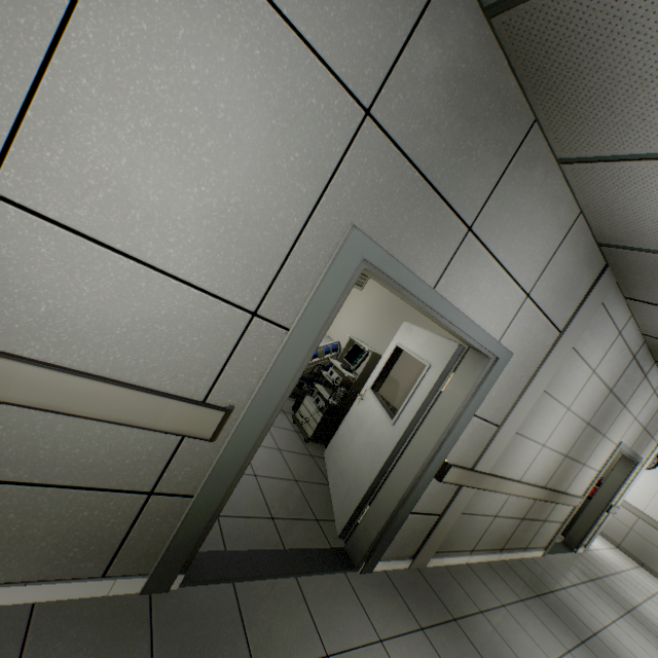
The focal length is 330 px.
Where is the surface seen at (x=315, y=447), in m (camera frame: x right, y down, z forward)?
(-0.19, 1.59, 4.42)

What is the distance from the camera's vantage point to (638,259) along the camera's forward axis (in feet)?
8.31

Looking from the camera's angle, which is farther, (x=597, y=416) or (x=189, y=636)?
(x=597, y=416)

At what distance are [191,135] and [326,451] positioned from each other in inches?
153

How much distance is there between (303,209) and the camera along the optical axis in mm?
1432

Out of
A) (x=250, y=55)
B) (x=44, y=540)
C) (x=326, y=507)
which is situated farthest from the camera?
(x=326, y=507)

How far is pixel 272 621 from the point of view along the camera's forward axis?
6.48ft

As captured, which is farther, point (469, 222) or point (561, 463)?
point (561, 463)

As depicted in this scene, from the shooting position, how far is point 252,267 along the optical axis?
142cm

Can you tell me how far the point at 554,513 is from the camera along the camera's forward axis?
4.81 m

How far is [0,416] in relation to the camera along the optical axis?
1.18m

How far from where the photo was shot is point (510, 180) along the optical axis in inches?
77.1

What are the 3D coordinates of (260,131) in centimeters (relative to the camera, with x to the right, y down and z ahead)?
(-26, -75, 125)

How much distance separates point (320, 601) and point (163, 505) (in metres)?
1.41

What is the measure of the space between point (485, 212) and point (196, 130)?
161 centimetres

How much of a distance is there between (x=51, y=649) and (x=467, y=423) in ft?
8.79

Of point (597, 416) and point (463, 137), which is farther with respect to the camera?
point (597, 416)

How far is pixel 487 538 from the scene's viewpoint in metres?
3.89

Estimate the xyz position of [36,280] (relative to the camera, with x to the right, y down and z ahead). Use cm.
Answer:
(-97, -16, 109)

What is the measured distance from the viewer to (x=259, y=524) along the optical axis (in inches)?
103

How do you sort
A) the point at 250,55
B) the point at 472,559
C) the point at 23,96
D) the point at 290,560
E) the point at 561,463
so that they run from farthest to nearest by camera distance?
1. the point at 561,463
2. the point at 472,559
3. the point at 290,560
4. the point at 250,55
5. the point at 23,96

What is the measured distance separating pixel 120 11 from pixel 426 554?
13.6ft

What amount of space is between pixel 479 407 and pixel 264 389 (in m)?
1.95
